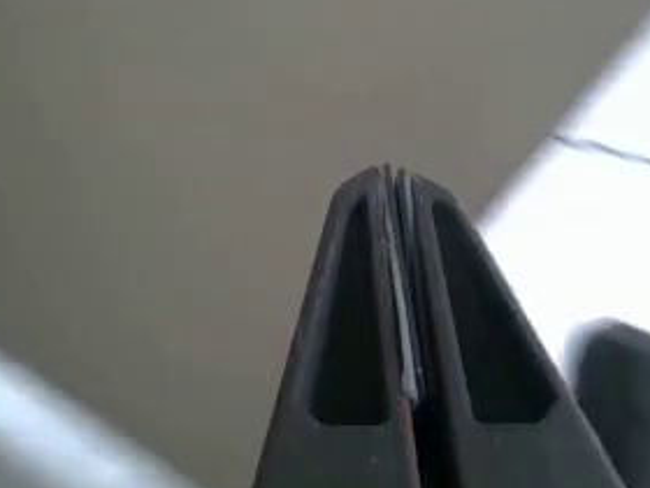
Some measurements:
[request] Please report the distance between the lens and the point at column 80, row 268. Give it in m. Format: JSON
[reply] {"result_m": 0.612}
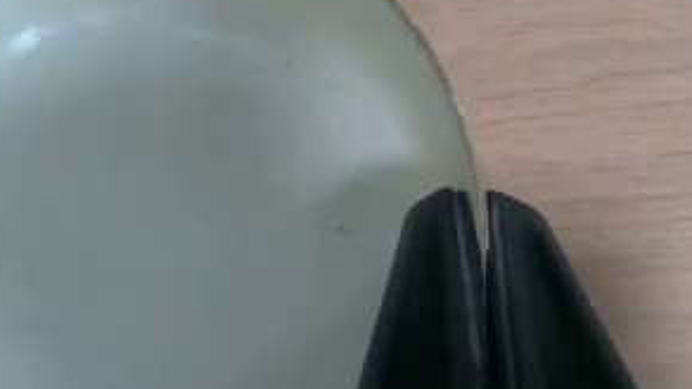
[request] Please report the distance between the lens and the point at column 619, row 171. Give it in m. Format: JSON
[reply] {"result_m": 0.153}
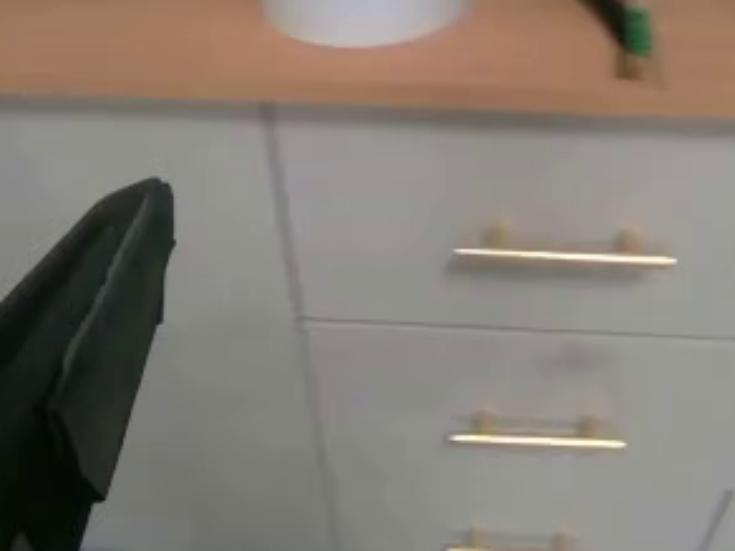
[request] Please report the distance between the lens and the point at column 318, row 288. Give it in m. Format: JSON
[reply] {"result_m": 0.589}
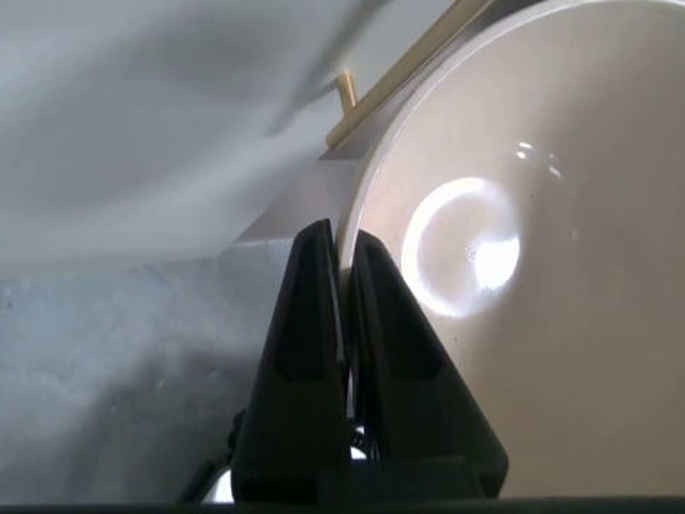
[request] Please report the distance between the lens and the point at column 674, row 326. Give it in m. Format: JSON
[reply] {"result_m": 0.181}
